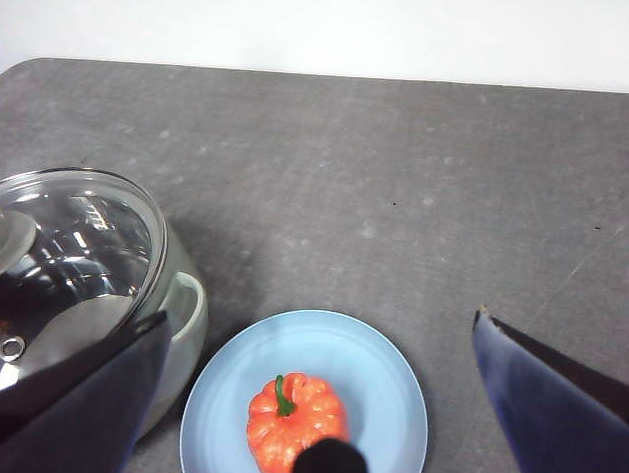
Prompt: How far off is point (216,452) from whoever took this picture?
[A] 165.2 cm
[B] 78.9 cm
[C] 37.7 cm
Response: C

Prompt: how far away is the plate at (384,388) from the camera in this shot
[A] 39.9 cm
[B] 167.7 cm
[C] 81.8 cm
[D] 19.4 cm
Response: A

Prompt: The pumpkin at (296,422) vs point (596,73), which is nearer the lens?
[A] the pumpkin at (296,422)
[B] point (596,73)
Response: A

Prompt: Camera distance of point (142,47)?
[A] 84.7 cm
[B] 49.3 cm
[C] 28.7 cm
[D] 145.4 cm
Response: A

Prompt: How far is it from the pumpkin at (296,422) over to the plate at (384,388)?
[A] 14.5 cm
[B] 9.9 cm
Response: B

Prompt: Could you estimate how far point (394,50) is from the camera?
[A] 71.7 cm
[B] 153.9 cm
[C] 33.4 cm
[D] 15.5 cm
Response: A

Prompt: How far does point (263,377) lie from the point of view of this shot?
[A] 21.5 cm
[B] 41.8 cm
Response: B

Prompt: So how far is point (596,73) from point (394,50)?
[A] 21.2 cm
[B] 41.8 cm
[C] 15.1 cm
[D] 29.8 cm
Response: D

